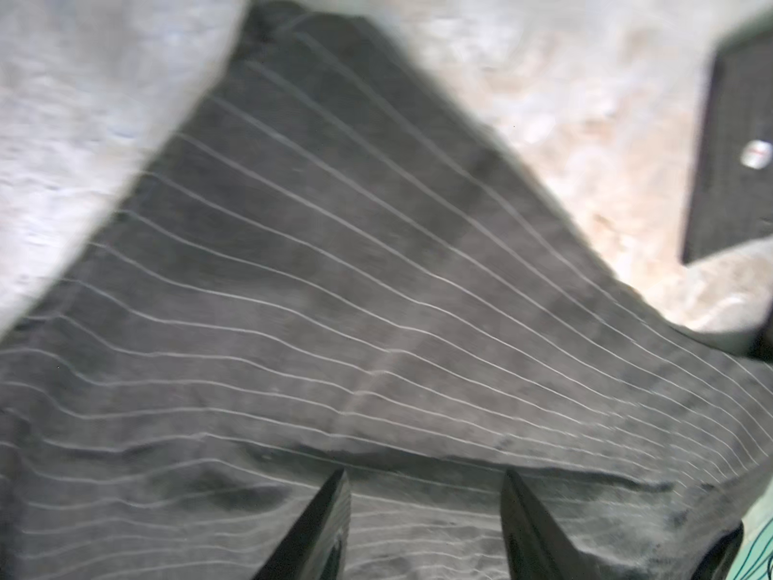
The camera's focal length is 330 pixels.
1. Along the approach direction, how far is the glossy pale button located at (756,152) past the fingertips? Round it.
Approx. 13 cm.
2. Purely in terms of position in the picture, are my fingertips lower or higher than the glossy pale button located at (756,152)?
Lower.
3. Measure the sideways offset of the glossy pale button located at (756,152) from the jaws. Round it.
Right: 18 cm.
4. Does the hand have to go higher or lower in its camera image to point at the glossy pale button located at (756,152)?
Up.
